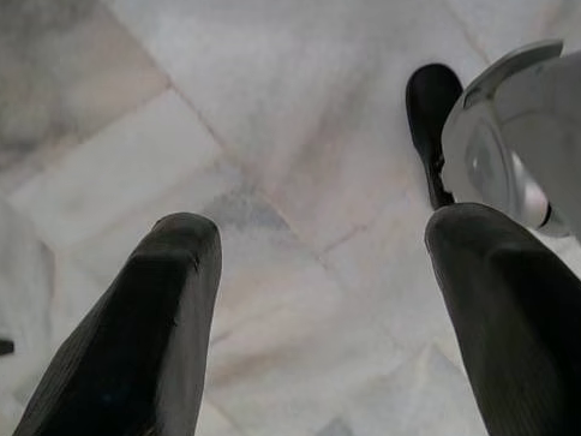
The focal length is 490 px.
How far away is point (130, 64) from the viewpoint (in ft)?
2.106

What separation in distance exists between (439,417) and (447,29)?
527 millimetres

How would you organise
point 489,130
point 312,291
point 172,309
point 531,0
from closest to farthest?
point 172,309, point 489,130, point 531,0, point 312,291

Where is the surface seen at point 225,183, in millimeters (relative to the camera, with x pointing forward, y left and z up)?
(662, 89, 47)

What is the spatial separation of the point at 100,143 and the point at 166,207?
127mm

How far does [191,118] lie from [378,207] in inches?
10.82

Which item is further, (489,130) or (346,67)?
(346,67)

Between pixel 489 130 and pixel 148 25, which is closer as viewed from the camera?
pixel 489 130

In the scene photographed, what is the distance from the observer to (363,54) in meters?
0.598

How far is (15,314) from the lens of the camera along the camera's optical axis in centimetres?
76.6

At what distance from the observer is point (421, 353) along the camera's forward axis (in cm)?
68.7

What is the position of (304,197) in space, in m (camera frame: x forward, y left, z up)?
(0.651, -0.018, 0.027)

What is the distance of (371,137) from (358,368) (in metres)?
0.328

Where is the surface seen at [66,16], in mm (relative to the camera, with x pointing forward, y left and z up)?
(640, 298, 269)

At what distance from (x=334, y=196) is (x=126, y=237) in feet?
0.995

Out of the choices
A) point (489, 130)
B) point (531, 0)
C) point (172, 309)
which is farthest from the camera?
point (531, 0)

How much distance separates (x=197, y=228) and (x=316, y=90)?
1.815 ft

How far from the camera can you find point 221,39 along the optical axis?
0.618 m

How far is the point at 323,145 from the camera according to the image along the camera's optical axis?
0.632m

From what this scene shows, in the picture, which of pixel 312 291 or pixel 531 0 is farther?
pixel 312 291

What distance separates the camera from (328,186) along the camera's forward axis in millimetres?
644

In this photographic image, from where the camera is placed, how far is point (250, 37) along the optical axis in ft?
2.010

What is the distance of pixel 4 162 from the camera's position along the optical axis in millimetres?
704
